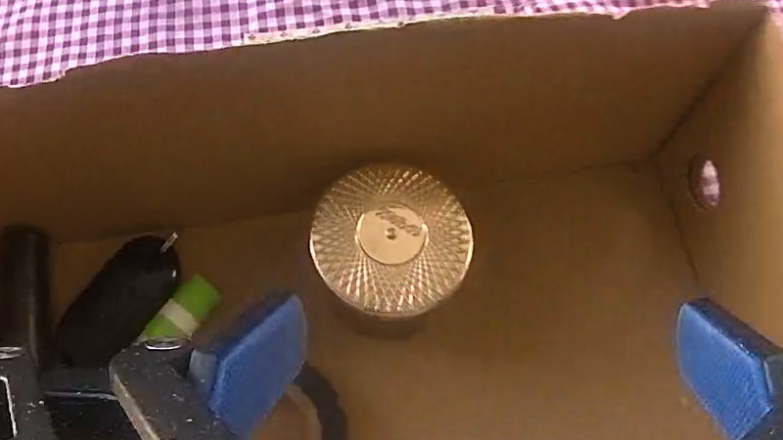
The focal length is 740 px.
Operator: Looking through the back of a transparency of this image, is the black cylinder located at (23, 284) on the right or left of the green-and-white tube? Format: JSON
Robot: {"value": "right"}
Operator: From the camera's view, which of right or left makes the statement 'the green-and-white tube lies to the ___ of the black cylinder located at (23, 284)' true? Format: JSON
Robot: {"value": "right"}
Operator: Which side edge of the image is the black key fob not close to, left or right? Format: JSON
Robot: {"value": "right"}
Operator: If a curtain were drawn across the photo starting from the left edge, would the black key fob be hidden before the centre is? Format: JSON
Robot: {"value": "yes"}
